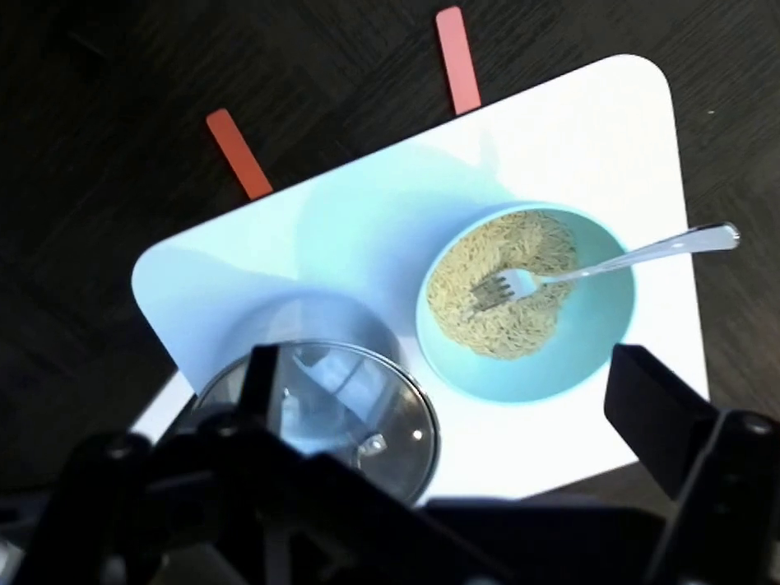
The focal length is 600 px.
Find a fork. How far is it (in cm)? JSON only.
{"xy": [511, 285], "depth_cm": 46.9}
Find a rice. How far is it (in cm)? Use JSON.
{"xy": [522, 241], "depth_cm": 44.8}
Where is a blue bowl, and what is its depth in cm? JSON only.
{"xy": [526, 379], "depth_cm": 46.3}
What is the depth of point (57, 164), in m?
1.031
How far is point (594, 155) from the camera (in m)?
0.442
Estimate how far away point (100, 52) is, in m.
0.953
